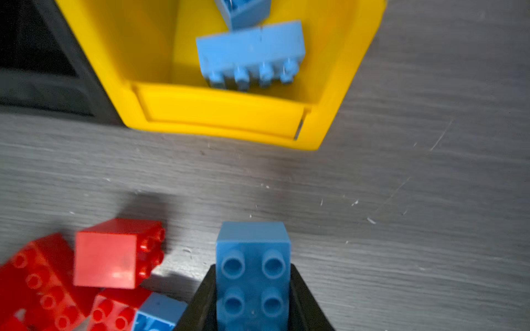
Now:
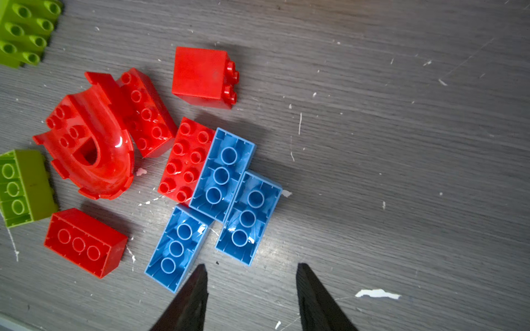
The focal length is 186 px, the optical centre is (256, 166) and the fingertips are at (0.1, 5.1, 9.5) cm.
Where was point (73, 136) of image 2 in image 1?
out of view
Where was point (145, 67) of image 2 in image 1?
[55, 221]
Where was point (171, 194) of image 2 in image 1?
out of view
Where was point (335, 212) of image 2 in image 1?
out of view
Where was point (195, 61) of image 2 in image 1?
[99, 248]
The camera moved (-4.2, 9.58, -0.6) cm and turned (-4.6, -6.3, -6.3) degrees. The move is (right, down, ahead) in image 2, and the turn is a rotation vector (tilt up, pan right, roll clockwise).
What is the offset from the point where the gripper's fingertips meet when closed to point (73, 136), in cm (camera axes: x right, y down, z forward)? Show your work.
In image 1: out of view, so can't triangulate
Depth by eye ≈ 14.6 cm
Right of the camera ≈ -14.5 cm
Down from the camera ≈ -2.2 cm
From the fingertips = (right, down, depth) - fingertips = (-14.5, -2.2, 14.6) - (0.1, 5.1, 9.5) = (-14.6, -7.3, 5.1) cm
Between the fingers? no
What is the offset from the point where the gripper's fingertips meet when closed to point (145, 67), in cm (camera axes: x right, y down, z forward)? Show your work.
In image 1: (55, 221)
Lens distortion: small, but non-square pixels can throw off triangulation
Depth by eye ≈ 17.0 cm
Right of the camera ≈ -10.1 cm
Down from the camera ≈ -8.5 cm
From the fingertips = (right, down, depth) - fingertips = (-10.1, -8.5, 17.0) - (0.1, 5.1, 9.5) = (-10.2, -13.6, 7.5) cm
Between the fingers? no
